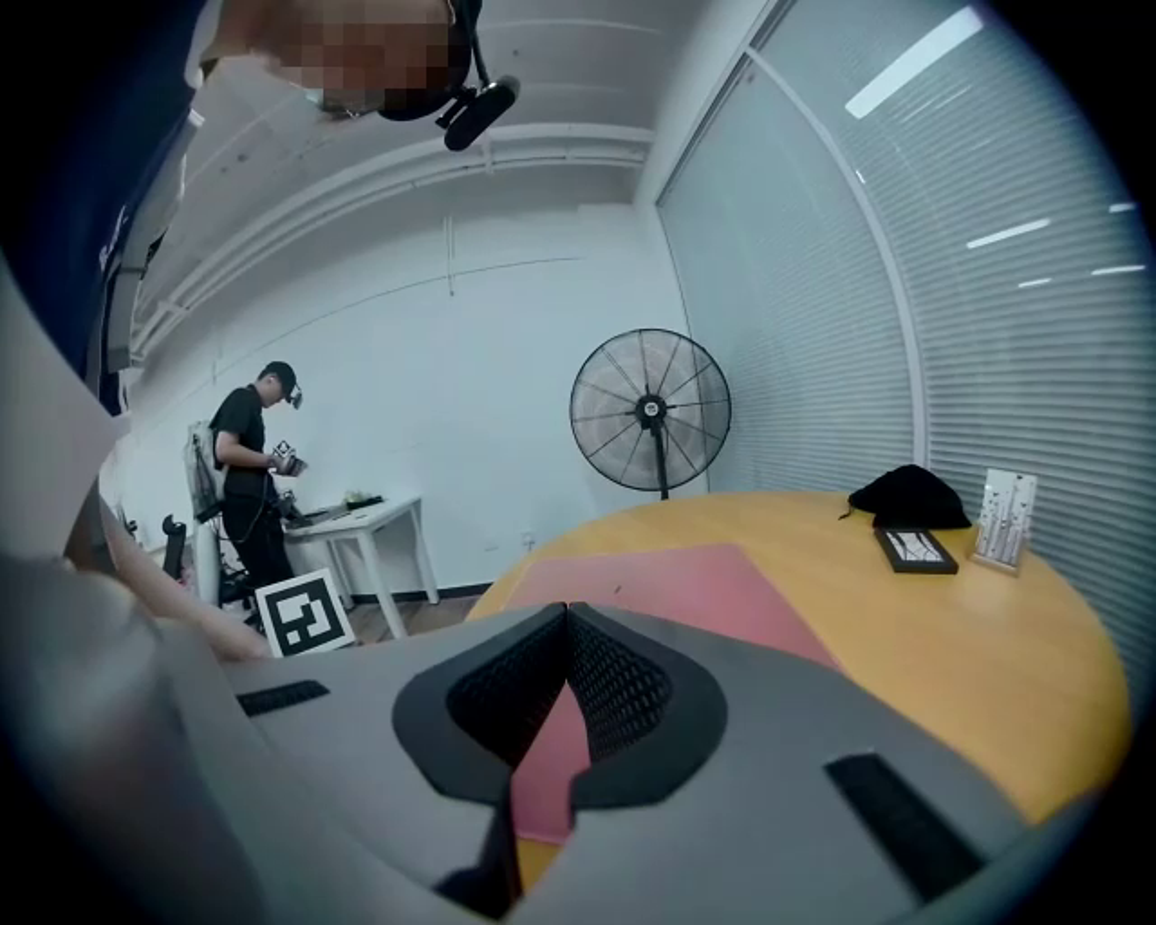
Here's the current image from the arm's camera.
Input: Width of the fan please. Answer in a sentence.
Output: The physical width of the fan comes out to 0.7 m.
